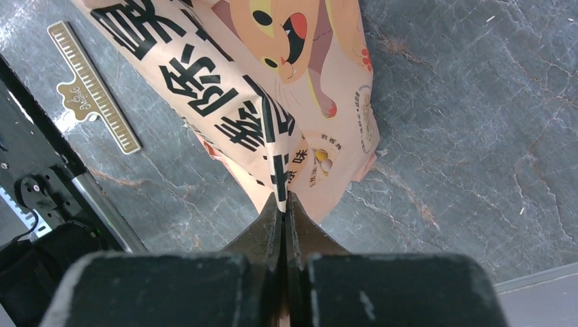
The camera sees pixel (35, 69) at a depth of 33.0 centimeters.
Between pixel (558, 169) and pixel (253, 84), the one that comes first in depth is pixel (253, 84).
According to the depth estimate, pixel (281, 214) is 11.1 centimeters from the camera.
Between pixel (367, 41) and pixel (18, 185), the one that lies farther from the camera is pixel (18, 185).
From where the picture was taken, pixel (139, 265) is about 3.4 centimeters away.
